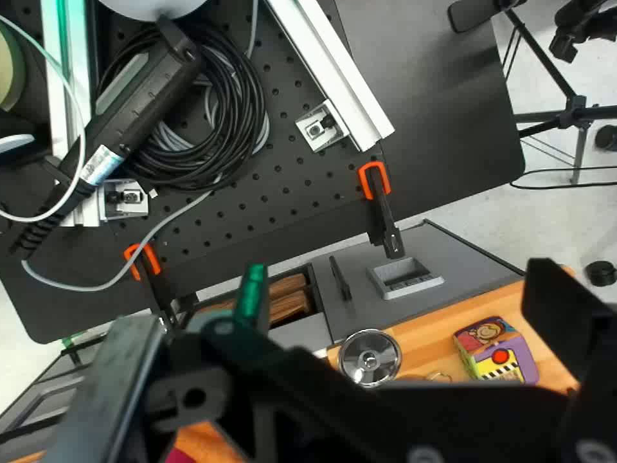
Input: Can the camera see the perforated tabletop right now?
Output: yep
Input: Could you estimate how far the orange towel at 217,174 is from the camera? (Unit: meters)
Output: no orange towel visible
